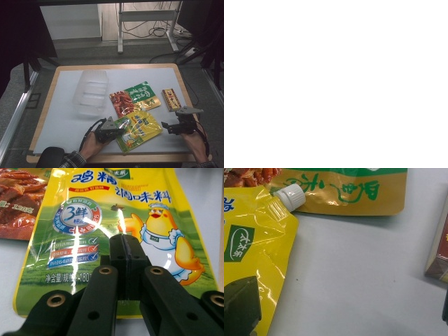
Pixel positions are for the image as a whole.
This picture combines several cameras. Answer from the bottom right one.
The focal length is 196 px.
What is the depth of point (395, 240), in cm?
16.6
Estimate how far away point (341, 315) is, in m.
0.137
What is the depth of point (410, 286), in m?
0.145
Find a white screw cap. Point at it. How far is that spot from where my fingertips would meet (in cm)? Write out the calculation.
Where the fingertips would meet: pixel (349, 283), depth: about 11.2 cm
White screw cap: pixel (290, 196), depth: about 17.5 cm
Ahead = object depth - fingertip depth = 17.5 - 11.2 = 6.3 cm
Right of the fingertips: about -4.8 cm
Down from the fingertips: about -7.4 cm
Straight-line distance = sqrt(ahead^2 + right^2 + down^2) = sqrt(6.3^2 + (-4.8)^2 + (-7.4)^2) = 10.8 cm
